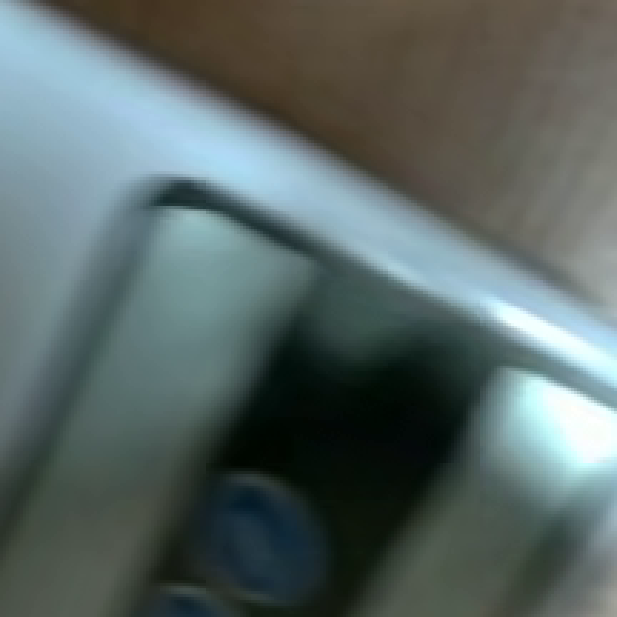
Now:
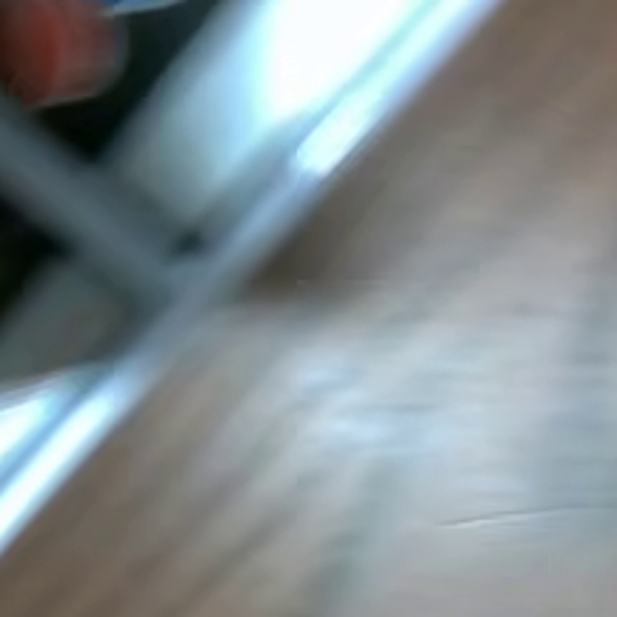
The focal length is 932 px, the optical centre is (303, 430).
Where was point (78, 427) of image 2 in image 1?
out of view
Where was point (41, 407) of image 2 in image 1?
out of view
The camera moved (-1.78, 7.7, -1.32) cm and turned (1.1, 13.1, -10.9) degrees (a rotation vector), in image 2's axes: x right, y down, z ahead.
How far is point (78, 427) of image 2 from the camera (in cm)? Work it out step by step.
Match in image 1: out of view, so can't triangulate
Depth ≈ 13.3 cm
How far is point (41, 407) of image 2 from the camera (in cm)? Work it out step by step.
Match in image 1: out of view, so can't triangulate
Depth ≈ 12.9 cm
